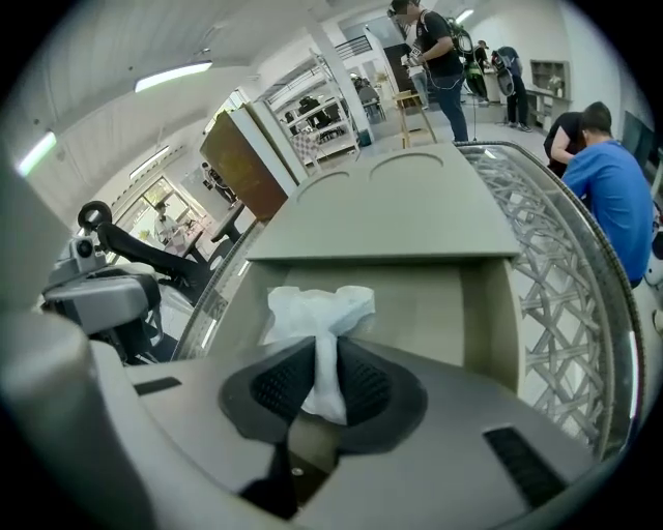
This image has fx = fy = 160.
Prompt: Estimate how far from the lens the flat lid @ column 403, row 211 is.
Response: ~107 mm

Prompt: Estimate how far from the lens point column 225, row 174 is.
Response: ~279 mm

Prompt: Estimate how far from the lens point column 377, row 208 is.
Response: ~122 mm

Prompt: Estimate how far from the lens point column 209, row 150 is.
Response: ~229 mm

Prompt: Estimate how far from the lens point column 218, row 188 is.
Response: ~4202 mm

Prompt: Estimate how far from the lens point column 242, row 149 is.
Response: ~210 mm

